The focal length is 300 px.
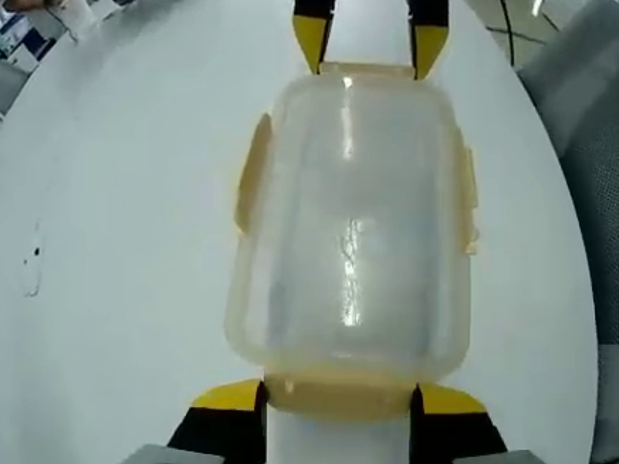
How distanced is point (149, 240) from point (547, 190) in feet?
1.174

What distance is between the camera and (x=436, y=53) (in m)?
0.144

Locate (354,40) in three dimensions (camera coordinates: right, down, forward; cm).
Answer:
(4.6, -22.6, 29.9)

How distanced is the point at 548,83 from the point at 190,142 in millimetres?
399

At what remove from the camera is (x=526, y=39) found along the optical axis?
1437 millimetres

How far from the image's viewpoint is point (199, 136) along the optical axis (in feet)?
0.893

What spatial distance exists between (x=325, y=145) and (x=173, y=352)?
0.186 m

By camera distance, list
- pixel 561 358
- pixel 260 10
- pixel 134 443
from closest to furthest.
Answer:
pixel 561 358 → pixel 134 443 → pixel 260 10

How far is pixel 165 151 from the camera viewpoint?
10.76 inches

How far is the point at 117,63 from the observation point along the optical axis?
0.382m

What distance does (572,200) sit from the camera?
0.220m

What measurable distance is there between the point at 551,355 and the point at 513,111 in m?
0.239

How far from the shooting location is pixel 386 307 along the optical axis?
0.158 m

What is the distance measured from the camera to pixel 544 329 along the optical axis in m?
0.168

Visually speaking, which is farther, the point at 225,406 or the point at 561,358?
the point at 561,358

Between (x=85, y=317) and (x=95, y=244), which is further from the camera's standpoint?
(x=95, y=244)

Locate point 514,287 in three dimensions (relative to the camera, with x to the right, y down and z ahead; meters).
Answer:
(0.152, 0.041, 0.184)

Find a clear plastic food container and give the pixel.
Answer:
(352, 226)

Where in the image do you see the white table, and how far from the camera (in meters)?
[118, 249], 0.242 meters
